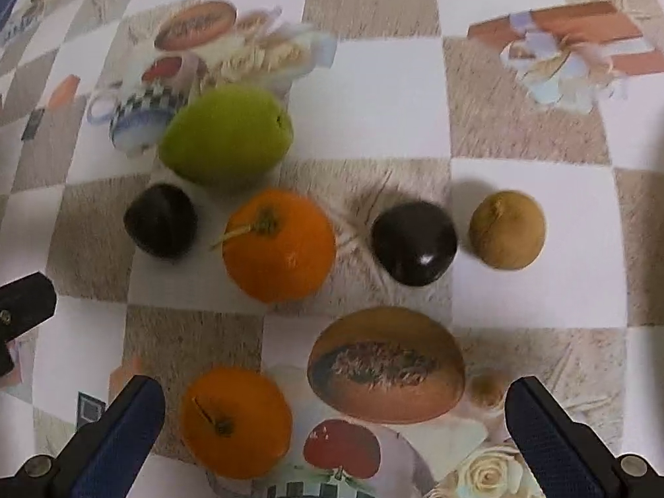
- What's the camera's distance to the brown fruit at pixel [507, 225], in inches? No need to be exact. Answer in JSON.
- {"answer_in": 4}
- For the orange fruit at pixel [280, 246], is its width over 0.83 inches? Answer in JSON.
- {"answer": true}
